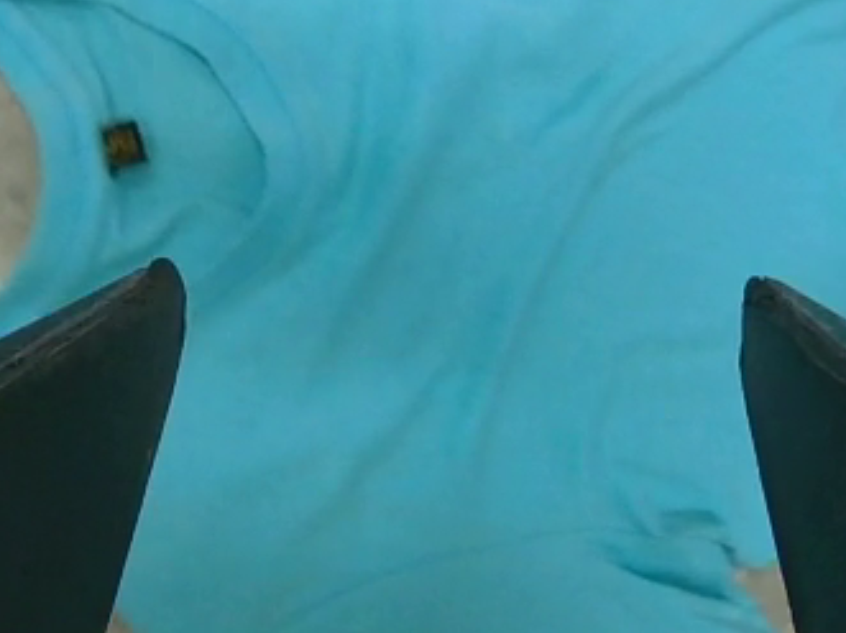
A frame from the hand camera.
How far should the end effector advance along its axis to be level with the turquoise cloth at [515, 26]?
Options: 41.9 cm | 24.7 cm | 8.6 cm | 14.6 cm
24.7 cm
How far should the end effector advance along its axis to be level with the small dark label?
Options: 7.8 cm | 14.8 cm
14.8 cm
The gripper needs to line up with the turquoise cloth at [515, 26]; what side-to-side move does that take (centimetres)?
1.0 cm right.
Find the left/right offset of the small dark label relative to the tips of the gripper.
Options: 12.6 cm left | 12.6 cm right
12.6 cm left
